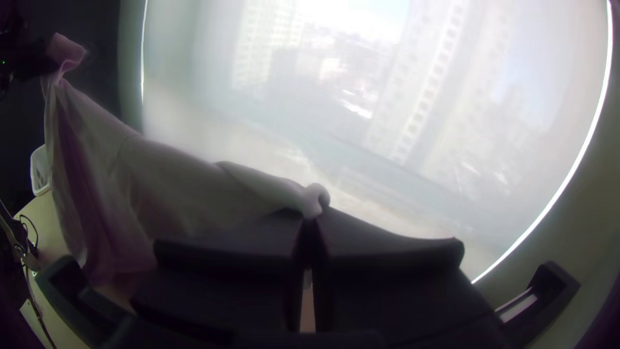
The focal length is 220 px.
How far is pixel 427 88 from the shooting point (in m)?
0.47

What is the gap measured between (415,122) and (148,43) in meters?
1.25

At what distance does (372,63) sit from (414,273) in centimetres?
53.7

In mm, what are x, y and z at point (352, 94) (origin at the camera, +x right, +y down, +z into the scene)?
(110, -139, 561)

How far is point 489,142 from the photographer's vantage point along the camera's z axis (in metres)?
0.43

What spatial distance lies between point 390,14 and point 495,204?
601 mm

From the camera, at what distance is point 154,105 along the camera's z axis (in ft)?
3.23

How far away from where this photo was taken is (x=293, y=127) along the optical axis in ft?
2.23

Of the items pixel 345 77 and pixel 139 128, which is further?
pixel 139 128

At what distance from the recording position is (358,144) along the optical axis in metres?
0.61

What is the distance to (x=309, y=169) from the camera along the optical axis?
720 mm

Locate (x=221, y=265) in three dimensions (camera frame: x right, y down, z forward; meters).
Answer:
(-0.018, 0.023, 0.037)

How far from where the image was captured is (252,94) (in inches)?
27.26

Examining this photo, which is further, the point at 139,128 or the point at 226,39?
the point at 139,128

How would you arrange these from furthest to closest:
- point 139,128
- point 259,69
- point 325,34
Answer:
point 139,128, point 259,69, point 325,34

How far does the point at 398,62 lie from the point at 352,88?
5.42 inches

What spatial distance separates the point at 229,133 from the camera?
80.7cm
